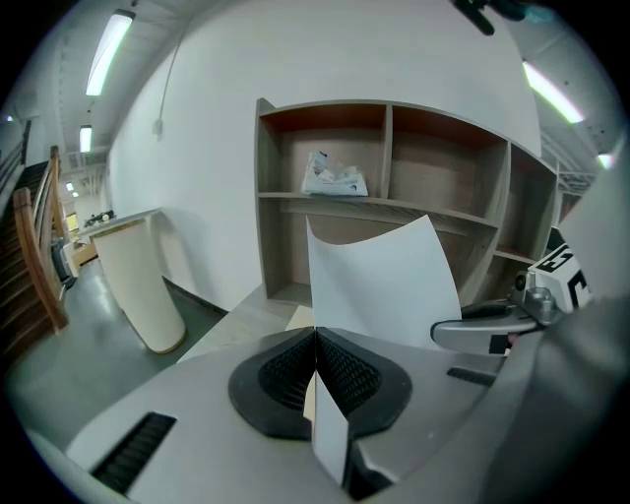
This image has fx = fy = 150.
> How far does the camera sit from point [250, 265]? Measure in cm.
65.4
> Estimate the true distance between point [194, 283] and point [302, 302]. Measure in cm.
94.1
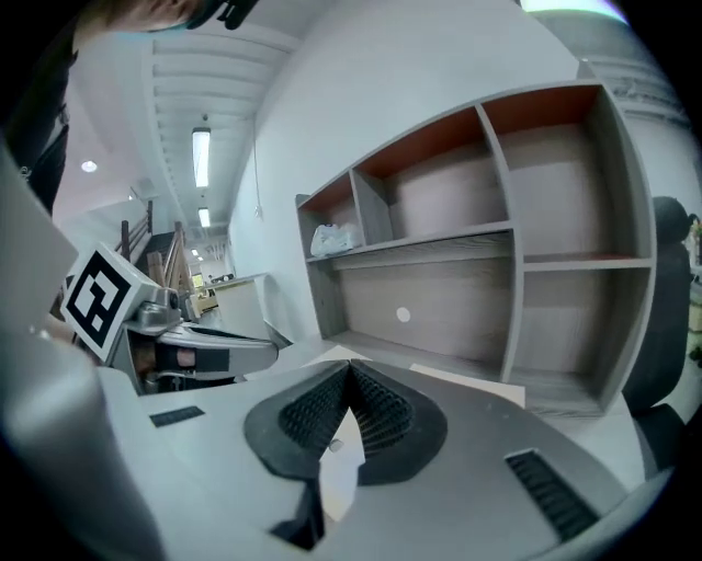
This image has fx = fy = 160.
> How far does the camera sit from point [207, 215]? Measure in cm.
287.4
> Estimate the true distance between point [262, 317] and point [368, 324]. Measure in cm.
89.9
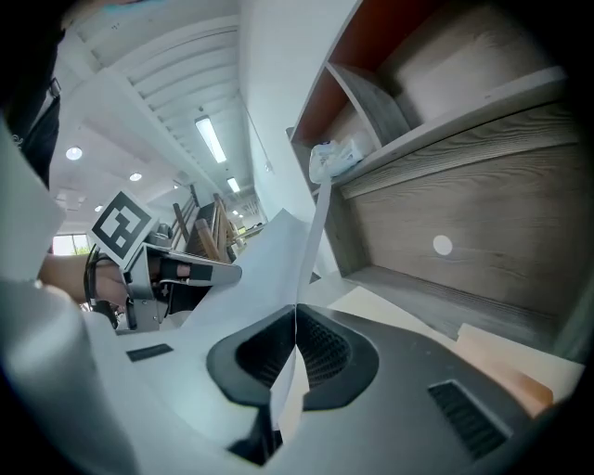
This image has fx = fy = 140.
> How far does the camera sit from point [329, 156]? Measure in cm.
30.0
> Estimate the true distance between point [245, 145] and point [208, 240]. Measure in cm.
209.7
